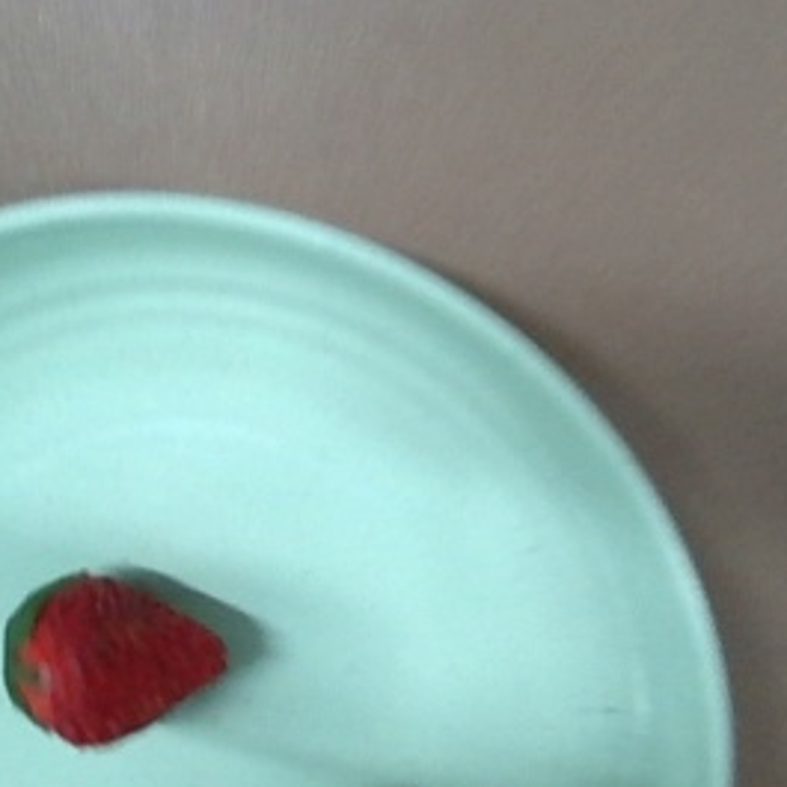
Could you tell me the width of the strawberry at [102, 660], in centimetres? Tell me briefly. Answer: Looks like 3.3 centimetres.
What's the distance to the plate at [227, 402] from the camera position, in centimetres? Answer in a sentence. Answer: The camera is 20.5 centimetres from the plate at [227, 402].
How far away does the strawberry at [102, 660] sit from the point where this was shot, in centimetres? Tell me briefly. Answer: Looks like 20.1 centimetres.
